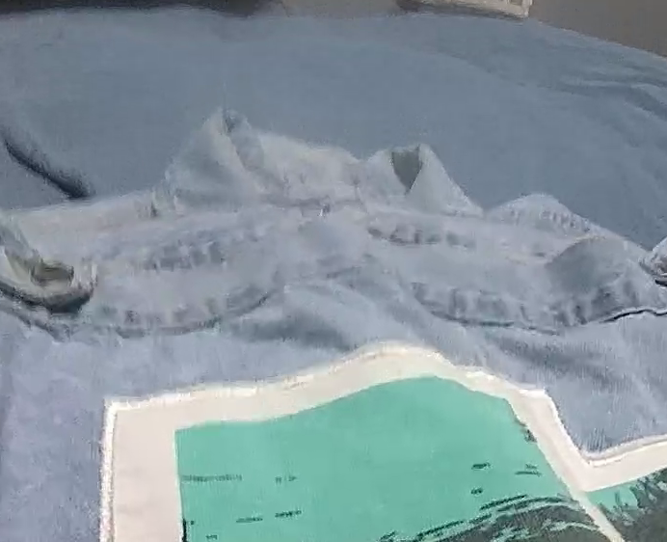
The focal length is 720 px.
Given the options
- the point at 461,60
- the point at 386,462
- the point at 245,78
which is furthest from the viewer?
the point at 461,60

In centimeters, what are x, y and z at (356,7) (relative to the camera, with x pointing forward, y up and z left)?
(206.0, 78.6, -4.8)

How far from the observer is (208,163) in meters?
0.38

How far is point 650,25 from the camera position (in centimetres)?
224.6

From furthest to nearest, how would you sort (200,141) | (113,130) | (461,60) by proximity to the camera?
1. (461,60)
2. (113,130)
3. (200,141)

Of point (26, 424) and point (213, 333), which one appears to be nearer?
point (26, 424)

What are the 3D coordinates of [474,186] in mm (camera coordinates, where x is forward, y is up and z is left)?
(537, 64, -104)

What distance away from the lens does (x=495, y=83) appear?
0.86 meters

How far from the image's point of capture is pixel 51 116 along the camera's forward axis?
565mm

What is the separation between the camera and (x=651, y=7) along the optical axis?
2.22 meters

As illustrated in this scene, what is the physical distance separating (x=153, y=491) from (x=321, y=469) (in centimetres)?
4.7

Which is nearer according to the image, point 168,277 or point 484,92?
point 168,277

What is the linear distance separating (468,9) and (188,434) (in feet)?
7.00

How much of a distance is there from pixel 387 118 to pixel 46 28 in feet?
1.72

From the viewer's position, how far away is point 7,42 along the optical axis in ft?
2.64

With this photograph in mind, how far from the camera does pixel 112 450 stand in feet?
0.67

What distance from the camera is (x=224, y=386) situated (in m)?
0.23

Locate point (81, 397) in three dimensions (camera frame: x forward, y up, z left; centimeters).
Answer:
(22.3, -3.8, 8.2)

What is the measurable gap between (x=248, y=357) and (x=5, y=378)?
3.30 inches

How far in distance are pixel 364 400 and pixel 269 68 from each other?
620mm

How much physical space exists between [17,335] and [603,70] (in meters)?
0.96

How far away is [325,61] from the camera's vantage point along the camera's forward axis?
837 millimetres

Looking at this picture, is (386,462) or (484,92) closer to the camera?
(386,462)
